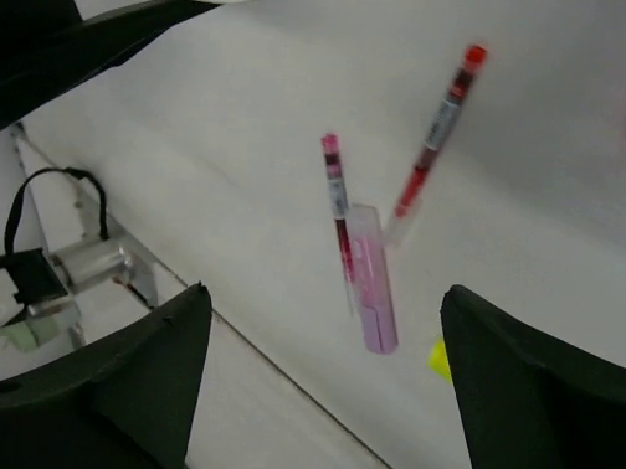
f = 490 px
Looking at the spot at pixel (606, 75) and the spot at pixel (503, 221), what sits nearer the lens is the spot at pixel (606, 75).
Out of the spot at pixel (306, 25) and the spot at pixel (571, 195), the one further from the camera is the spot at pixel (306, 25).
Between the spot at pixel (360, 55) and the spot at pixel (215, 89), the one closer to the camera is the spot at pixel (360, 55).
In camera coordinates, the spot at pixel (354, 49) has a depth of 11.3in.
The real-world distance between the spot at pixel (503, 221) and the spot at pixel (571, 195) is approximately 1.6in.
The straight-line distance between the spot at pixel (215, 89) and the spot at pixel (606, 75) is 11.4in.
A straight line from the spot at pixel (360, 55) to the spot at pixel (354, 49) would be 0.2in long.
